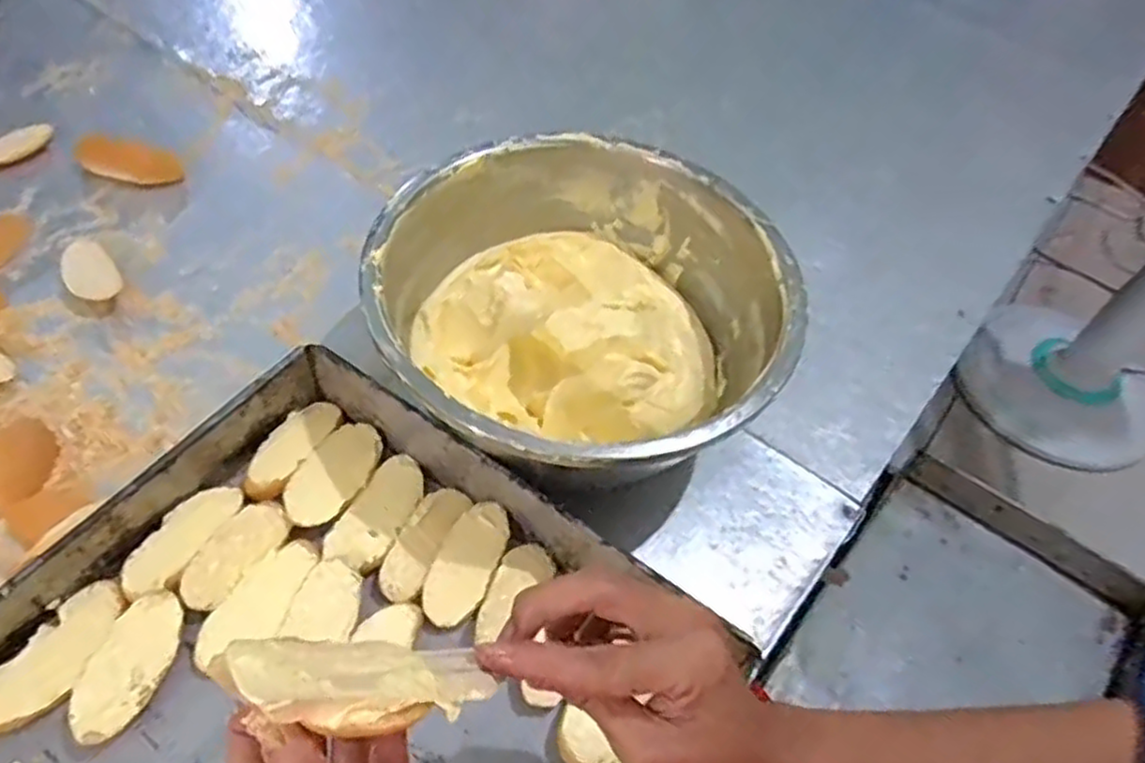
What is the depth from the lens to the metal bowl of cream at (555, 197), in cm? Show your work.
Opposite edges: (361, 310), (807, 310)
Actual size across the view: about 32.8 cm
Size in the image = 807 - 361 = 446 px
Focal length: about 740 px
Distance from the camera = focal length * actual size / size in the image = 740 * 32.8 / 446 = 54.4 cm
